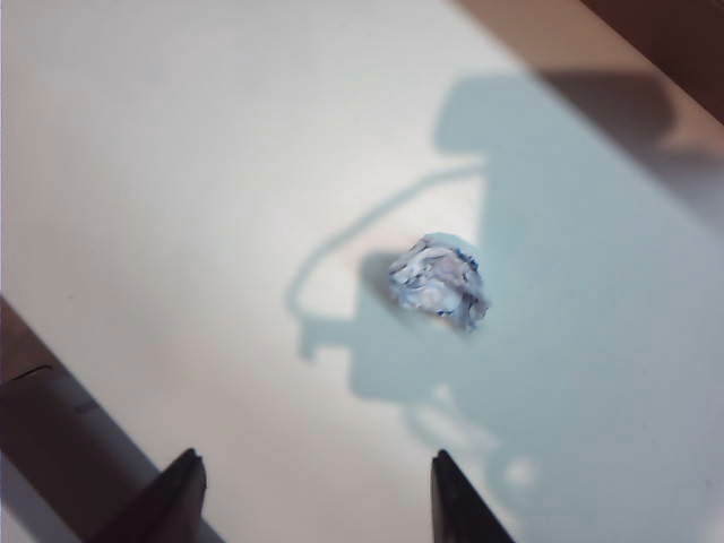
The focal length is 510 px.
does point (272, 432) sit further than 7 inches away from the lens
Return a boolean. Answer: True
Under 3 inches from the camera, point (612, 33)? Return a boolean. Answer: False
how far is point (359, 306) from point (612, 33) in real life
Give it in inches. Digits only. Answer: 5.7
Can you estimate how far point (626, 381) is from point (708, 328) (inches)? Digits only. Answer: 1.4
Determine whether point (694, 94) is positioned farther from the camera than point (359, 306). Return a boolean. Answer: False
